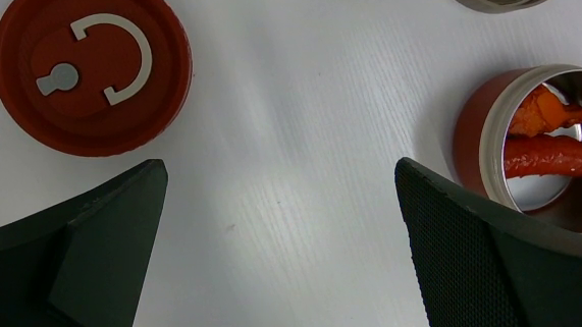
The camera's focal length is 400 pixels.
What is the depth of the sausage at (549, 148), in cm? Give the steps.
Actual size: about 2.6 cm
Opposite edges: (549, 135), (549, 173)
Size in pixels = 173 - 135 = 38 px
Distance = focal length * actual size / size in pixels = 400 * 2.6 / 38 = 27.4 cm
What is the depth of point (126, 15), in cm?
24.6
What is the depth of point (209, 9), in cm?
26.5
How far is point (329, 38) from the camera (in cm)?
27.8
